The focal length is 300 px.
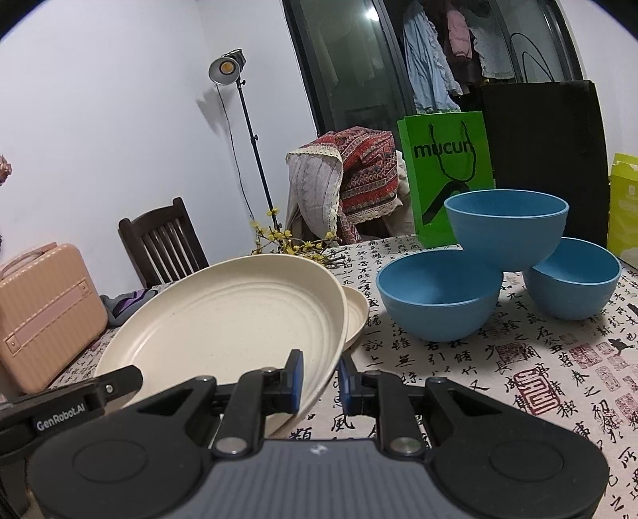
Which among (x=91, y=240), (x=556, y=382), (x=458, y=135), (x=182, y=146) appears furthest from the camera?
(x=182, y=146)

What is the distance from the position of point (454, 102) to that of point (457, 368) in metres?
2.710

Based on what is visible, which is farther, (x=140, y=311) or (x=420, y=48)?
(x=420, y=48)

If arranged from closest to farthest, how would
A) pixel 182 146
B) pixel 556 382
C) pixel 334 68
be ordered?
pixel 556 382
pixel 182 146
pixel 334 68

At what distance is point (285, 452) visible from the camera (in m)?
0.055

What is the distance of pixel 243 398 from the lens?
7.7cm

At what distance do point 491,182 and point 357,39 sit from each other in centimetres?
188.0

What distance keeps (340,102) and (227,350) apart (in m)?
2.115

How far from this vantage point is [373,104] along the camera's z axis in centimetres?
179.0

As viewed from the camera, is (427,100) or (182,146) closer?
(182,146)

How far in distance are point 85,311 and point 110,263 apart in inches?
13.87

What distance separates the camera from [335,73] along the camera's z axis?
5.574ft

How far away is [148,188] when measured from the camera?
103.5 centimetres

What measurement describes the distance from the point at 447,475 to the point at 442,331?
0.875ft

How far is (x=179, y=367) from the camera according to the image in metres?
0.178

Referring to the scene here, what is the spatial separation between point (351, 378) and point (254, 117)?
2.048m

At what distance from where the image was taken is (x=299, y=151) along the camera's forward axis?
3.863 feet

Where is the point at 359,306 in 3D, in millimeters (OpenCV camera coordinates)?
(54, 25, 411)

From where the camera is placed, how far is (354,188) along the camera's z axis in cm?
111.5

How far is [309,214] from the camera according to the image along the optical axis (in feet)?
3.654

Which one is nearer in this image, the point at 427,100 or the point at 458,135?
the point at 458,135

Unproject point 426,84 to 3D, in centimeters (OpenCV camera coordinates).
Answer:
(94.6, -181.7, 206.0)

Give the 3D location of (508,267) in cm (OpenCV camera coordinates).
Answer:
(20.3, -2.2, 27.4)
